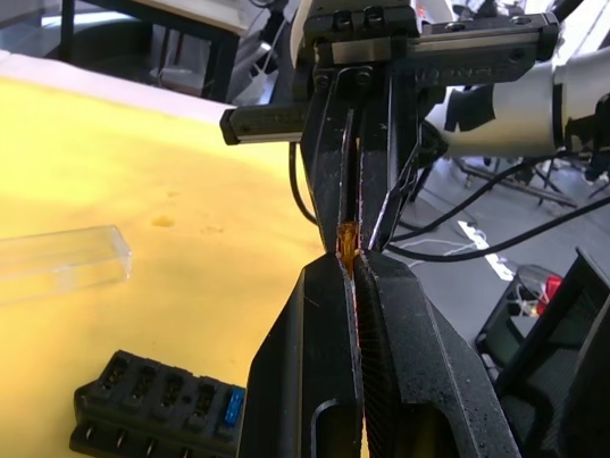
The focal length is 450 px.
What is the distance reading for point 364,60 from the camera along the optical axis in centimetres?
15.3

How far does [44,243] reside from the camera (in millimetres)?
293

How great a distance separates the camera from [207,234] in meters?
0.374

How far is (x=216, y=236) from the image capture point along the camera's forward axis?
376 mm

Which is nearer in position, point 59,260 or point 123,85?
point 59,260

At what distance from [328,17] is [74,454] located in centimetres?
21.9

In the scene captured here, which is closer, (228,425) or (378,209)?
(378,209)

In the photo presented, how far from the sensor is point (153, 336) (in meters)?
0.272

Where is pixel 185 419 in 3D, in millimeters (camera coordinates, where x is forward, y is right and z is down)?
(209, -56, 89)

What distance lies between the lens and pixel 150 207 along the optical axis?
1.241 ft

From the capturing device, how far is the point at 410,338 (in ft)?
0.217

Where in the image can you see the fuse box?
(157, 413)

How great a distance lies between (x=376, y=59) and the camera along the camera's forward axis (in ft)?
0.501

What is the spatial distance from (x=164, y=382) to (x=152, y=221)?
17.6 centimetres

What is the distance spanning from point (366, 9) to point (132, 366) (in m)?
0.192

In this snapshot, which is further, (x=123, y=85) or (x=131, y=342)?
(x=123, y=85)

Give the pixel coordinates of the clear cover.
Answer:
(47, 265)

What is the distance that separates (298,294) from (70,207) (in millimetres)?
323

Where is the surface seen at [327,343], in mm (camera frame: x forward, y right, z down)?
(66, 3, 17)
